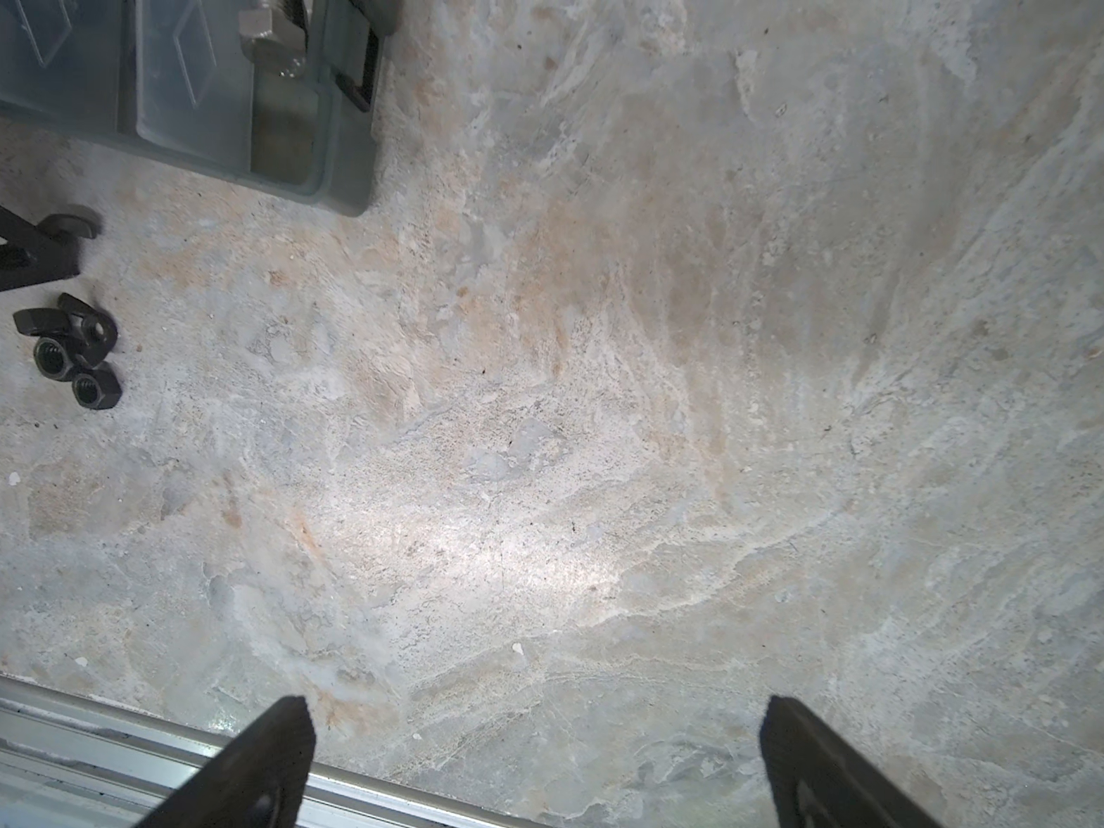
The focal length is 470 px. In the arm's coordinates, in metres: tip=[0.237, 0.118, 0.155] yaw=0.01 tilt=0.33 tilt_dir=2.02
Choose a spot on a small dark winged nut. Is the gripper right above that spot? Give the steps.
Small dark winged nut: pixel (74, 222)
Where the gripper would land: (570, 510)
Error right in the image ≈ -0.250 m
Error up in the image ≈ 0.135 m
Image right, in the arm's axes = (cos(yaw), sin(yaw)) = (cos(0.01), sin(0.01)) = (1.000, 0.010)
Image up, in the arm's axes = (-sin(yaw), cos(yaw)) = (-0.010, 1.000)
Move = error right × image right + error up × image up = -0.250 × (1.000, 0.010) + 0.135 × (-0.010, 1.000) = (-0.251, 0.133) m
Goal = tip + move = (0.237, 0.118) + (-0.251, 0.133) = (-0.014, 0.251) m
Distance to move = √((-0.251)² + 0.133²) = 0.284 m
Lined up (within 0.02 m)? 0.284 ≥ 0.02, so no
